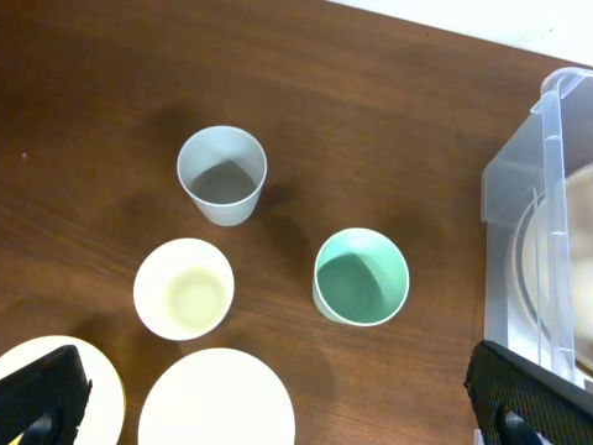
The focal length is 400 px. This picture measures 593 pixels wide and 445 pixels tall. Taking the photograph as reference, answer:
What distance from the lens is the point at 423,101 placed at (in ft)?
1.605

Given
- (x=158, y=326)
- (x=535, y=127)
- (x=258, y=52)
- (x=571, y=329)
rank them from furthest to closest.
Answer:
(x=258, y=52)
(x=535, y=127)
(x=158, y=326)
(x=571, y=329)

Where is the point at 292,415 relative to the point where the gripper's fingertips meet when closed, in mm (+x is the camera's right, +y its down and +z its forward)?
(1, 118, 219)

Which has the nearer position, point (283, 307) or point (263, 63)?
point (283, 307)

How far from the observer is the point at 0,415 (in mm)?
65

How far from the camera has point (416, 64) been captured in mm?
509

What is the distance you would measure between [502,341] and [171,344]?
30.3cm

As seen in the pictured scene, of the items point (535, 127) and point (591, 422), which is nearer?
point (591, 422)

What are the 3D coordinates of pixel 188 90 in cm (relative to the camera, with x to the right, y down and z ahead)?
(-12.8, -15.5, 46.8)

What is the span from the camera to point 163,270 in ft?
1.106

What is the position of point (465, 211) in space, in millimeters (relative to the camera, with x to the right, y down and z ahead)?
(183, -11, 442)

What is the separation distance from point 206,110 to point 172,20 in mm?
145

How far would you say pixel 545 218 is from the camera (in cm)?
30.5

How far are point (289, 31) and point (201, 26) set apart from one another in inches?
4.39

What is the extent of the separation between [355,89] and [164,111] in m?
0.227

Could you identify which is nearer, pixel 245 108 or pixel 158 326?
pixel 158 326

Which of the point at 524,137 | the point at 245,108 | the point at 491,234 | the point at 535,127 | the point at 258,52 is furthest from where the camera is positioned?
the point at 258,52

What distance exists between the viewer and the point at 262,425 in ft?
1.071

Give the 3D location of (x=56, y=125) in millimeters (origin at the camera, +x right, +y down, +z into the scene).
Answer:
(-270, -109, 438)

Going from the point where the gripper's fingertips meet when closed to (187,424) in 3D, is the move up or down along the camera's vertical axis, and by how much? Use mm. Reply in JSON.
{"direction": "down", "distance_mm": 137}

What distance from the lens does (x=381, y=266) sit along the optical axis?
1.192ft

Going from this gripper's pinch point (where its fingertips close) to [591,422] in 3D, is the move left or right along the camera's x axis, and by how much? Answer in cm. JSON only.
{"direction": "right", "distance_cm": 4.9}

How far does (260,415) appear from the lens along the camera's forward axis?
32.8 cm

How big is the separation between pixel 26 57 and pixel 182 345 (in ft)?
1.293

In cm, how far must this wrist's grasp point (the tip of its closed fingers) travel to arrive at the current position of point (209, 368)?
25.9

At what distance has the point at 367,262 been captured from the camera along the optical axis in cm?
37.8

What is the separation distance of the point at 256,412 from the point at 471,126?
0.393 metres
